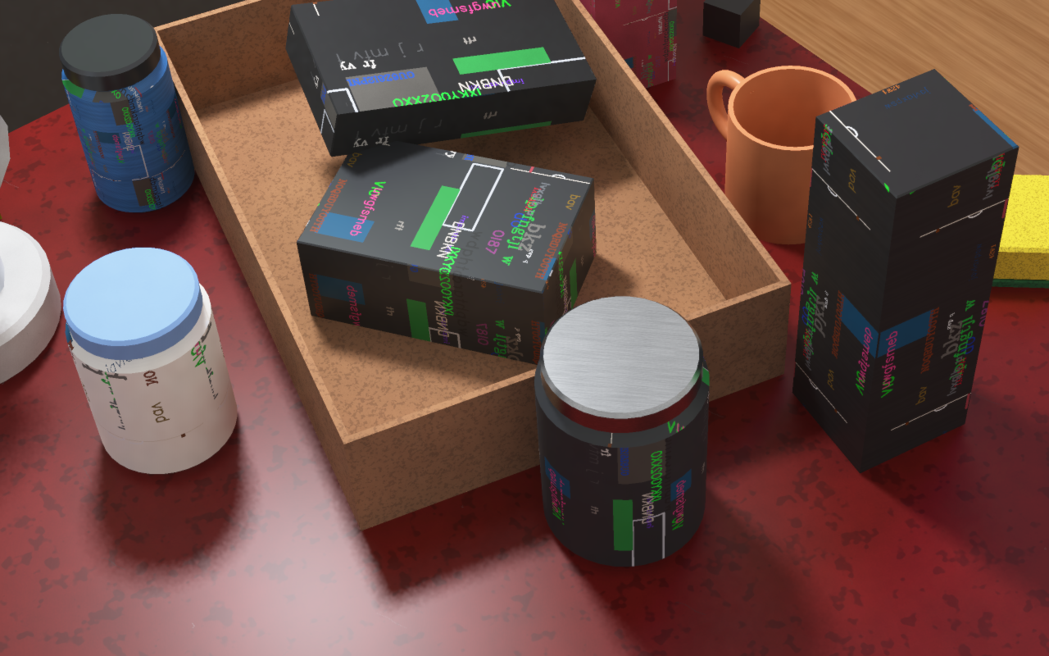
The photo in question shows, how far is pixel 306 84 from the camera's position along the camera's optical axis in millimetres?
1123

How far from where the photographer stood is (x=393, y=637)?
955 millimetres

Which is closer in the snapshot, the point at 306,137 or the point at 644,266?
the point at 644,266

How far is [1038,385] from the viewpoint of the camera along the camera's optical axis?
1.046 meters

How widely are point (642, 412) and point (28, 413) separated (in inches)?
15.43

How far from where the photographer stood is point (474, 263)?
41.01 inches

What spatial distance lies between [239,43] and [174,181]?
4.45 inches

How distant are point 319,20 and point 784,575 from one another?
1.442ft

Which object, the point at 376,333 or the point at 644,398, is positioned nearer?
the point at 644,398

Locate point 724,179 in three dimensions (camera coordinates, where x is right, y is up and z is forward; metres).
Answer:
(0.127, 0.095, 1.175)

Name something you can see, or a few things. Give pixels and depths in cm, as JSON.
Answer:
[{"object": "box", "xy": [898, 265], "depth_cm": 89.4}, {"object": "jar", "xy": [126, 112], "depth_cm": 111.4}]

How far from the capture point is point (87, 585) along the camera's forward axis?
3.238 ft

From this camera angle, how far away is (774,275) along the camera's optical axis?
3.327ft

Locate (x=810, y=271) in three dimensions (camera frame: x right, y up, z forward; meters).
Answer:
(0.150, 0.030, 0.970)

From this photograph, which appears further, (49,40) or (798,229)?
(49,40)

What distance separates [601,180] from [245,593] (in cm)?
36.4

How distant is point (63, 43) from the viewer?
111.4 centimetres

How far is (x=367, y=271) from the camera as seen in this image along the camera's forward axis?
106.0cm
